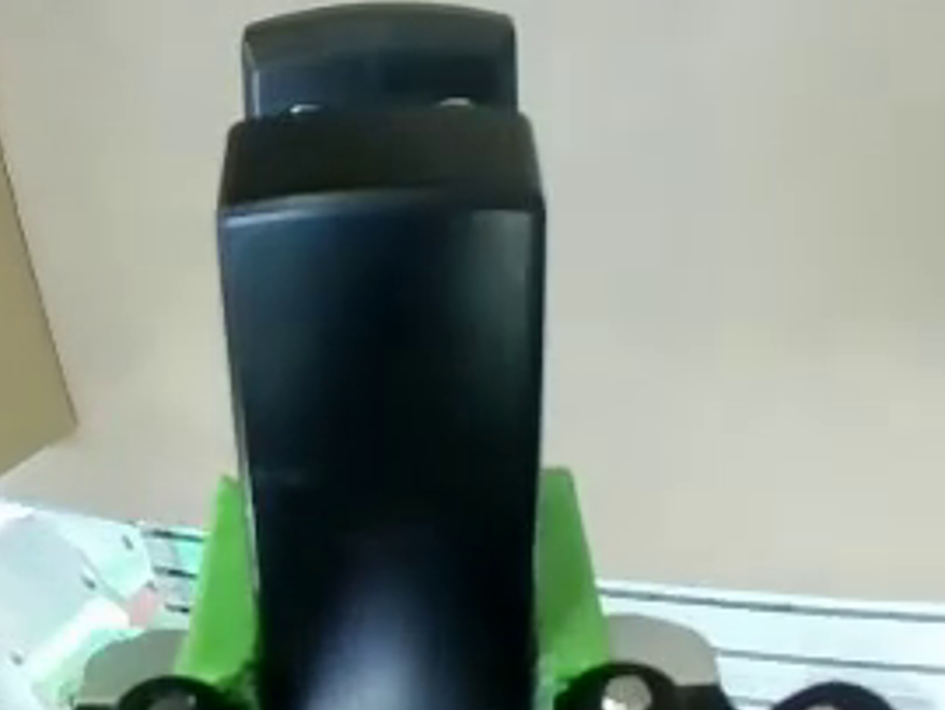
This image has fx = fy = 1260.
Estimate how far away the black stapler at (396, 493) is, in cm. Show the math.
Real size ≈ 2.5 cm
Edge pixels: (250, 493), (537, 493)
Apparent size = 537 − 250 = 287 px
Distance = focal length × real size ÷ apparent size = 1260 × 2.5 ÷ 287 = 11.0 cm
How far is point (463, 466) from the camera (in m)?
0.107
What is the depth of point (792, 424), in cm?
36.9
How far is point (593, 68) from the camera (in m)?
0.371
